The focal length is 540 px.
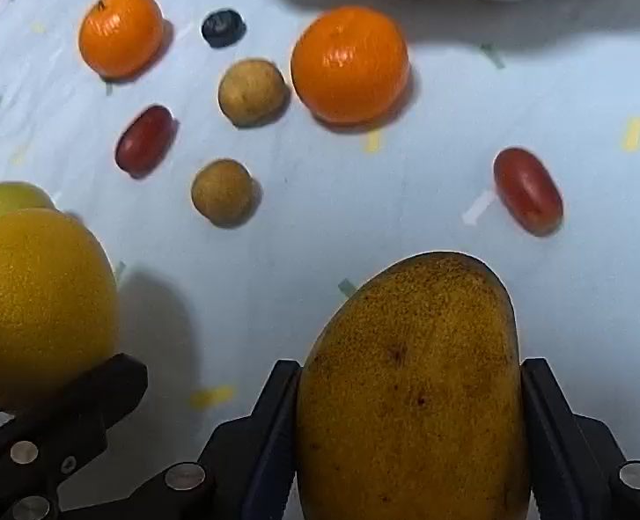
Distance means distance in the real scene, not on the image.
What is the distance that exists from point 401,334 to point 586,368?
7.4 centimetres

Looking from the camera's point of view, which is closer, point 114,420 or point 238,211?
point 114,420

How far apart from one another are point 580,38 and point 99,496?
0.255m

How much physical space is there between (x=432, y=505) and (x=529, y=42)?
0.606 feet

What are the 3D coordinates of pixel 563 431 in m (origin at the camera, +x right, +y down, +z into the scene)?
(0.040, 0.030, 0.083)

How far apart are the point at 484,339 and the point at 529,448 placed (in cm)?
2.4

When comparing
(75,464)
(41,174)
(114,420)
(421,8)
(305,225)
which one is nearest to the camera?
(75,464)

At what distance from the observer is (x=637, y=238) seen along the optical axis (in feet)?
0.500

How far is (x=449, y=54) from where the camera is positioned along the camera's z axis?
0.206m

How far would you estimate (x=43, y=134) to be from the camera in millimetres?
260

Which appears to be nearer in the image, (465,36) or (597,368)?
(597,368)

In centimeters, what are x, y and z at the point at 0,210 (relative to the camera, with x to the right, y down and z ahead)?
(-12.5, -1.7, 18.4)

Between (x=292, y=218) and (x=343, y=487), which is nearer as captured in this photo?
(x=343, y=487)

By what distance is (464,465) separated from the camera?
88mm

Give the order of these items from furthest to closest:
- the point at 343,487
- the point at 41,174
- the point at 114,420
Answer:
the point at 41,174
the point at 114,420
the point at 343,487

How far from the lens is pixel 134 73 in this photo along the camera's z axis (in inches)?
10.22

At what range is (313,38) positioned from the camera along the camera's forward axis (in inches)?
7.38

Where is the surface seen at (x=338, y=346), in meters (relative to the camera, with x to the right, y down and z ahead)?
(0.003, 0.017, 0.108)

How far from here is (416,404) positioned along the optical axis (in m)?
0.095

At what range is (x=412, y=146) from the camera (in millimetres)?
192

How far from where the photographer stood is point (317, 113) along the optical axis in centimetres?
19.8

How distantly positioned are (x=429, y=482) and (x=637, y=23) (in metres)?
0.205

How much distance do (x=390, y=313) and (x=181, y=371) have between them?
10.0cm
